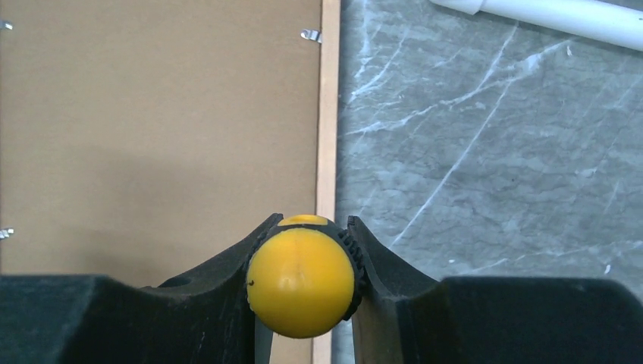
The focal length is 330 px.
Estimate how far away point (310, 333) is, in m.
0.083
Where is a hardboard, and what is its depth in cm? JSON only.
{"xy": [159, 91], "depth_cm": 29.7}
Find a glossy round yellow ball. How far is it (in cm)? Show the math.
Position in the image: (300, 280)
Edges: (266, 326), (334, 240)
Size in the image = √((334 − 266)² + (326 − 240)²) = 110 px
Real size ≈ 2.8 cm
Depth = focal length × real size ÷ size in the image = 330 × 2.8 ÷ 110 = 8.4 cm
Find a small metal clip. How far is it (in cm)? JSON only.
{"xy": [311, 34], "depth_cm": 28.7}
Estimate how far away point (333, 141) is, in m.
0.273
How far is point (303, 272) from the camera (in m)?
0.082
